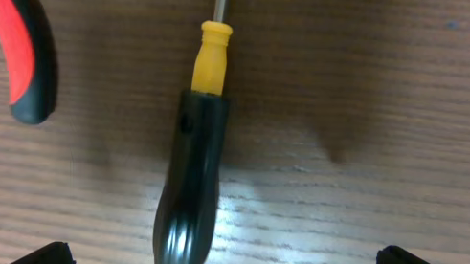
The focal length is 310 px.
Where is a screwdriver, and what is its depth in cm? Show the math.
Pixel: (183, 229)
Endpoints: (175, 127), (223, 135)
Apparent size = √((223 − 175)² + (135 − 127)²) = 49 px
Real size ≈ 1.7 cm
Distance from the camera = focal length × real size ÷ apparent size = 310 × 1.7 ÷ 49 = 10.8 cm
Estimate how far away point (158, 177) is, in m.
0.130
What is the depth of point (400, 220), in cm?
13.0
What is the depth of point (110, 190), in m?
0.132
